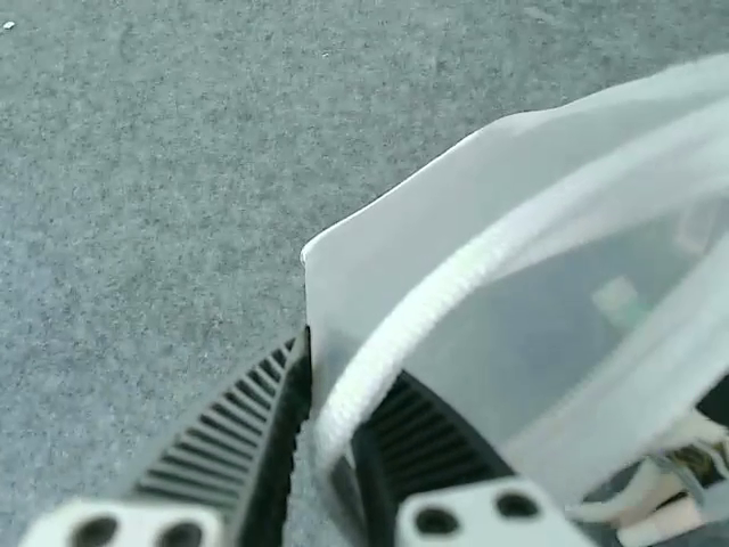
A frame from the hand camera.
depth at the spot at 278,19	37.8 cm
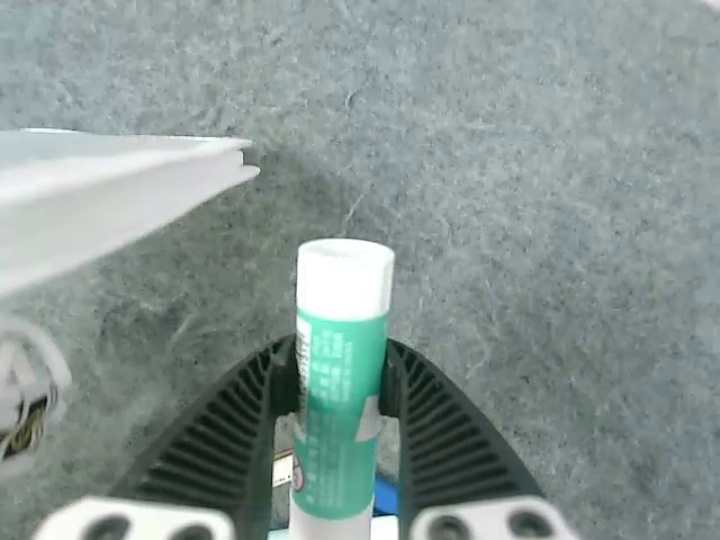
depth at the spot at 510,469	8.8 cm
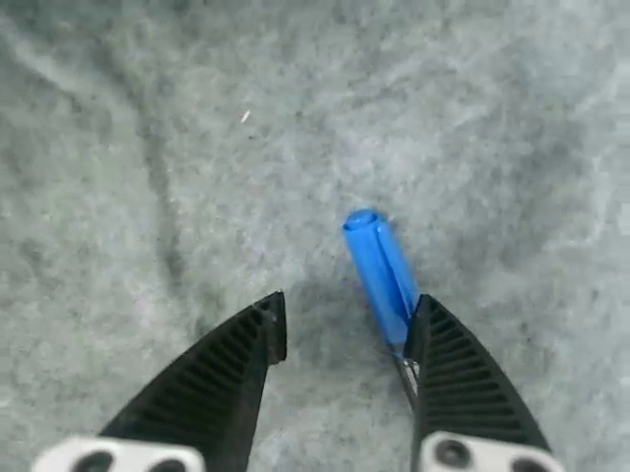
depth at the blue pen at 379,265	12.9 cm
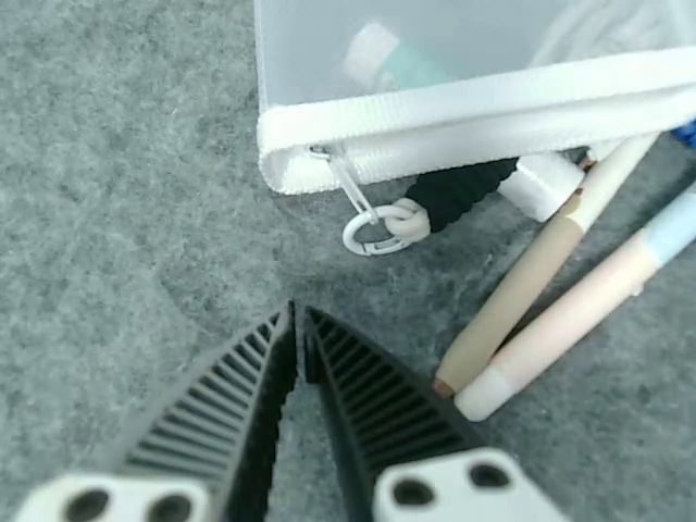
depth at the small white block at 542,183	14.6 cm
